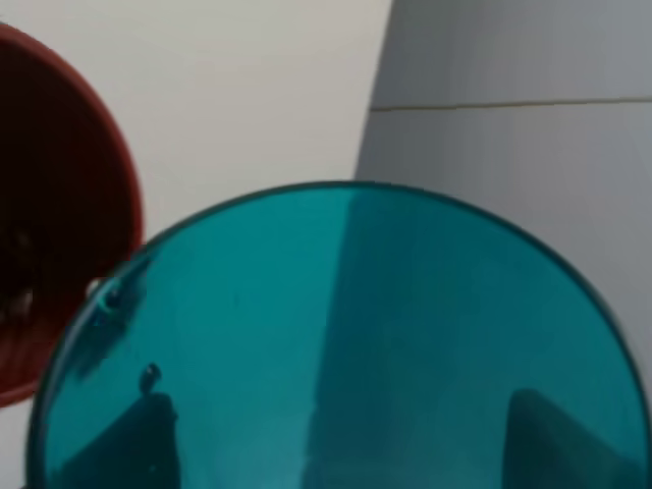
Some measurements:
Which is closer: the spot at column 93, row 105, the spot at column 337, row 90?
The spot at column 93, row 105 is closer to the camera.

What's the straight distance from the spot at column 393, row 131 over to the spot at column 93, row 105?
Somewhere around 0.474 meters.

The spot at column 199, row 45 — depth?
Depth: 0.300 meters.

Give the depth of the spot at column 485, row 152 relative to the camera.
0.549 meters, roughly.

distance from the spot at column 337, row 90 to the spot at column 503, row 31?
roughly 0.250 meters

